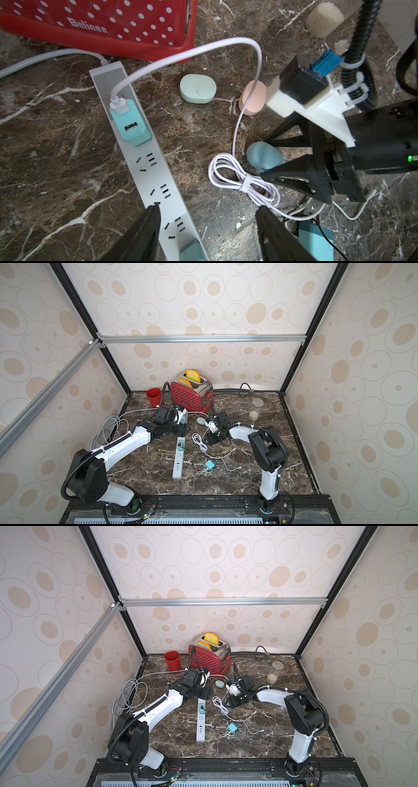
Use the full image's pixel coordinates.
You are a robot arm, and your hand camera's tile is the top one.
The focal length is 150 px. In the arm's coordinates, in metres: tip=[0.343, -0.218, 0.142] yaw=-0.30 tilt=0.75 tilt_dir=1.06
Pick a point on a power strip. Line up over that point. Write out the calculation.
Power strip: at (158, 180)
Spot straight below the gripper: (190, 189)
Offset right in the image ≈ -0.043 m
Offset up in the image ≈ 0.015 m
Image right, in the arm's axes = (cos(yaw), sin(yaw)) = (cos(-0.30), sin(-0.30)) = (0.955, -0.296)
Image up, in the arm's axes = (-sin(yaw), cos(yaw)) = (0.296, 0.955)
Move = offset right × image right + offset up × image up = -0.043 × (0.955, -0.296) + 0.015 × (0.296, 0.955) = (-0.037, 0.027) m
Goal = tip + move = (0.343, -0.218) + (-0.037, 0.027) = (0.306, -0.191) m
Length of the move = √((-0.037)² + 0.027²) = 0.046 m
Lined up before moving (within 0.02 m)? 0.046 ≥ 0.02, so no
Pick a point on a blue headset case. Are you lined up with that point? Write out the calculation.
Blue headset case: at (260, 156)
Spot straight below the gripper: (190, 189)
Offset right in the image ≈ 0.105 m
Offset up in the image ≈ 0.047 m
Image right, in the arm's axes = (cos(yaw), sin(yaw)) = (cos(-0.30), sin(-0.30)) = (0.955, -0.296)
Image up, in the arm's axes = (-sin(yaw), cos(yaw)) = (0.296, 0.955)
Move = offset right × image right + offset up × image up = 0.105 × (0.955, -0.296) + 0.047 × (0.296, 0.955) = (0.114, 0.014) m
Goal = tip + move = (0.343, -0.218) + (0.114, 0.014) = (0.457, -0.204) m
Length of the move = √(0.114² + 0.014²) = 0.115 m
Lined up (within 0.02 m)? 0.115 ≥ 0.02, so no
